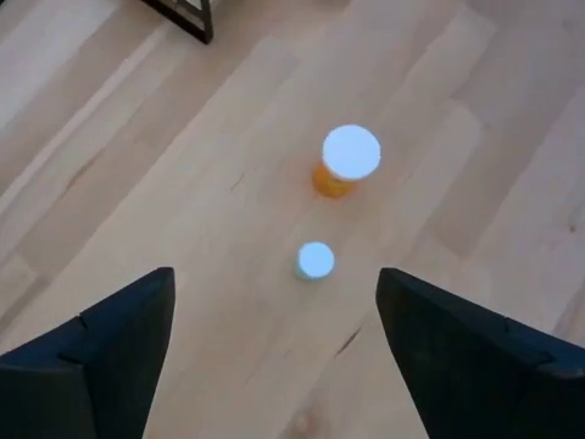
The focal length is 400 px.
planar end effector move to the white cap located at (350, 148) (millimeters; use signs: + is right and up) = [+76, +6]
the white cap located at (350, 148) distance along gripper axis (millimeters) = 213
